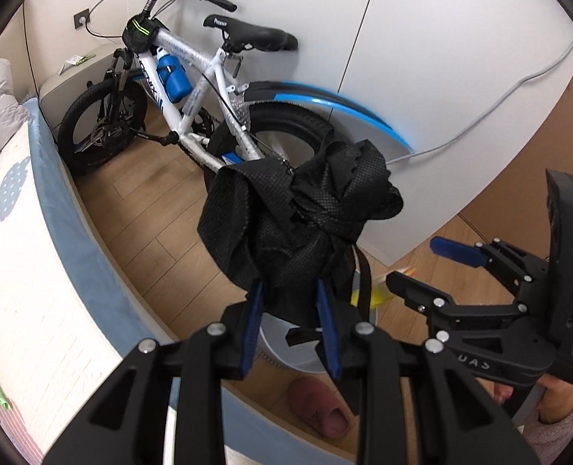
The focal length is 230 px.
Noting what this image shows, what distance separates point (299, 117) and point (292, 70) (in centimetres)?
14.8

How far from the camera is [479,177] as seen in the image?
0.356m

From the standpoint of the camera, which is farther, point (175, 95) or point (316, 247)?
point (175, 95)

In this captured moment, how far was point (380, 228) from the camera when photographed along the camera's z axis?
666 mm

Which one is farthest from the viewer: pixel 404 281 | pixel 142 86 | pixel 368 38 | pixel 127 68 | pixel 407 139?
pixel 142 86

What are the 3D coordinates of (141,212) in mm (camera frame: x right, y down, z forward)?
(-529, -71, 727)

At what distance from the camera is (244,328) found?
8.4 centimetres

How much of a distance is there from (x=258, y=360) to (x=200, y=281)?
0.284 meters

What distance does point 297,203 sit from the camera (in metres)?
0.115

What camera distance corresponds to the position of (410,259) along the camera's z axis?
798mm

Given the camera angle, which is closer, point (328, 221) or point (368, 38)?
point (328, 221)

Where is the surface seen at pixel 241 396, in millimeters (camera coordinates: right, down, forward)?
(-88, 320, 366)

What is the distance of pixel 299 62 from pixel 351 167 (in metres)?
0.496

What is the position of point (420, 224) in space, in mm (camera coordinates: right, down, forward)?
(361, -20, 555)

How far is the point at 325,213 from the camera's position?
0.114 metres

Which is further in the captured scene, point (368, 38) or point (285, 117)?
point (285, 117)

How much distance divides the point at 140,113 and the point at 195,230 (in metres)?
0.592

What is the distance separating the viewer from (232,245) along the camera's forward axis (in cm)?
12.1

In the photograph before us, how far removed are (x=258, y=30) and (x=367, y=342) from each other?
1.663 feet

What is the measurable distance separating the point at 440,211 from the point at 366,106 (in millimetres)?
308

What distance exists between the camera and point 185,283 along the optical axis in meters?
0.642

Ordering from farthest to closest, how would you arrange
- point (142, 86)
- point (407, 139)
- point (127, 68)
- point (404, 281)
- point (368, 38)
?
point (142, 86)
point (127, 68)
point (407, 139)
point (368, 38)
point (404, 281)

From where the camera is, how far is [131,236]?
26.64 inches
